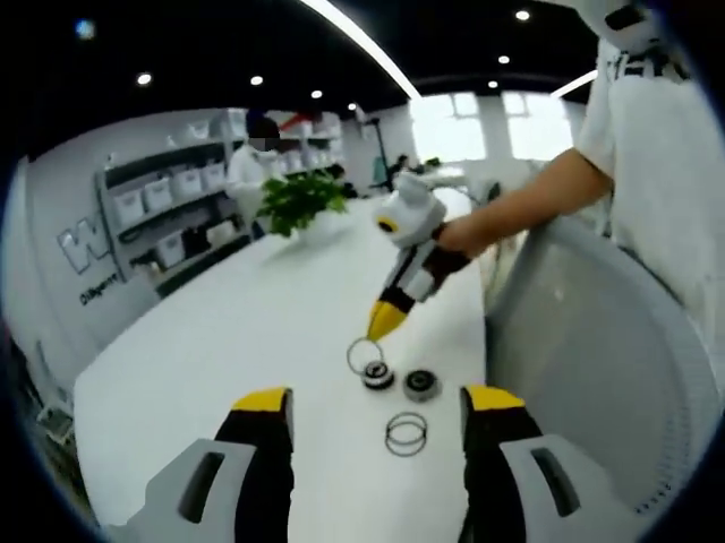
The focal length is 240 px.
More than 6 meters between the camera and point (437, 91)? no
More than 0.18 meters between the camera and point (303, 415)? yes
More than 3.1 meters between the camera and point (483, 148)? yes
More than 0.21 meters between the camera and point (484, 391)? no
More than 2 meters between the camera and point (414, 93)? yes
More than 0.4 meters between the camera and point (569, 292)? no
